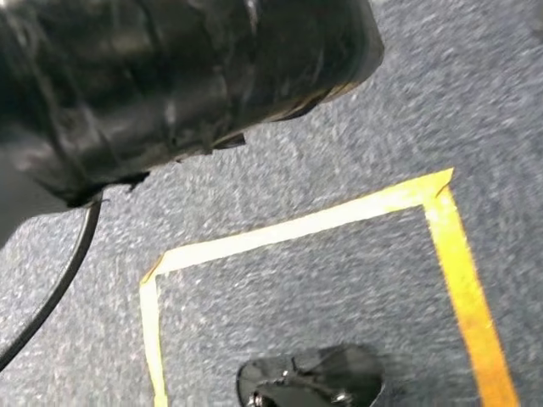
Question: The spot at pixel [366, 327] or the spot at pixel [528, 243]: which one is nearer the camera? Reply in plain English.
Answer: Going with the spot at pixel [528, 243].

Question: camera to the spot at pixel [145, 286] distance pls
Reply in plain English.
Answer: Looks like 486mm.

Question: Relative to the camera, is the spot at pixel [429, 41] nearer than the spot at pixel [97, 305]?
Answer: yep

Question: What's the as-the-crow-flies distance from the spot at pixel [528, 243] to the spot at pixel [97, 305]? Reply in plain English.
Answer: Around 524mm, point to point.

Question: How far does the spot at pixel [385, 111] lie from the point of view of this shot? Reply in plain English.
Answer: Close to 376mm.

